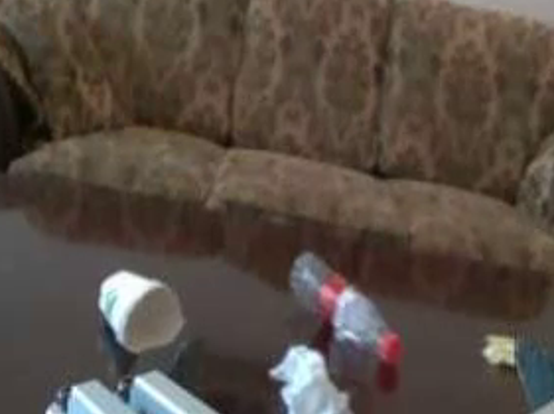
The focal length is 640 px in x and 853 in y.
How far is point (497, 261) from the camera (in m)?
1.823
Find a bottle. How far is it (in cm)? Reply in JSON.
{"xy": [320, 286], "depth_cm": 99.5}
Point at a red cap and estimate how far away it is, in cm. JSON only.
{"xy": [389, 342], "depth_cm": 92.8}
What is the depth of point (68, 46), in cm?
197.6
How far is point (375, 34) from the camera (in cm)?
243.4
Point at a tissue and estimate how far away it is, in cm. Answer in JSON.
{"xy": [316, 401], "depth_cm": 73.8}
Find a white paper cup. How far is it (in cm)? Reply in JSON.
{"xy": [140, 306], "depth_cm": 80.7}
